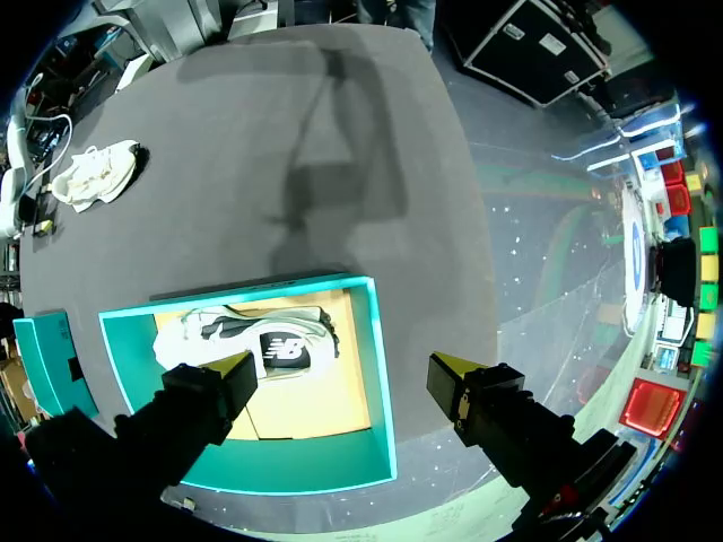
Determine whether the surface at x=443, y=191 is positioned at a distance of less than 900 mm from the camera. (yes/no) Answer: yes
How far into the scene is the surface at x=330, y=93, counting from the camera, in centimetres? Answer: Close to 35.9 cm.
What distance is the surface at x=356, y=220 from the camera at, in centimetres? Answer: Looks like 37.0 cm.
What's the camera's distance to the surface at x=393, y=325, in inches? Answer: Looks like 15.0 in.
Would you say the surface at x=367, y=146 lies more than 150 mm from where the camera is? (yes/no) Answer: yes
